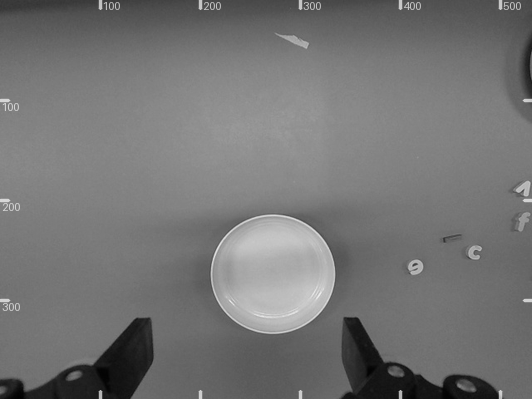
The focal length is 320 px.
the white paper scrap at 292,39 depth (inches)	19.3
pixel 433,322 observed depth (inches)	21.6
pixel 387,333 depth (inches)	21.7
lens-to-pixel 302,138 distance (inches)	20.0
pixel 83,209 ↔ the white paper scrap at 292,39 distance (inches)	16.9
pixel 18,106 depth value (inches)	19.7
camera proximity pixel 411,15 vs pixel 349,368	pixel 349,368
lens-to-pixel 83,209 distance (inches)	20.5
